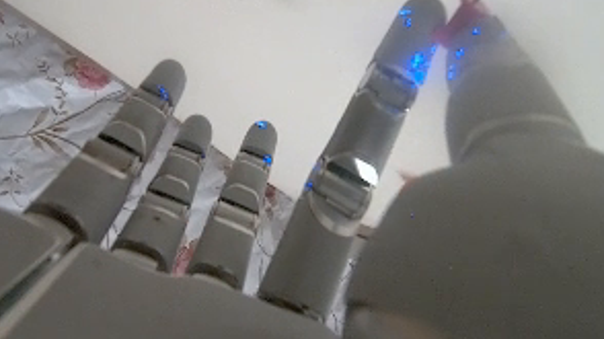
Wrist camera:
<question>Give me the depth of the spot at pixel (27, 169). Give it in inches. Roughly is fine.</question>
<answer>20 inches.</answer>
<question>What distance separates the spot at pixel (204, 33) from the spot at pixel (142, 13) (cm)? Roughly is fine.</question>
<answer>5 centimetres.</answer>
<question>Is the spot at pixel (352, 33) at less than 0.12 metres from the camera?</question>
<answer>No.</answer>
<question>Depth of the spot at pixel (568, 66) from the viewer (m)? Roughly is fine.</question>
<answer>0.19 metres.</answer>
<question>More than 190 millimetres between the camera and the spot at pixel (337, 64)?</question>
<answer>Yes.</answer>
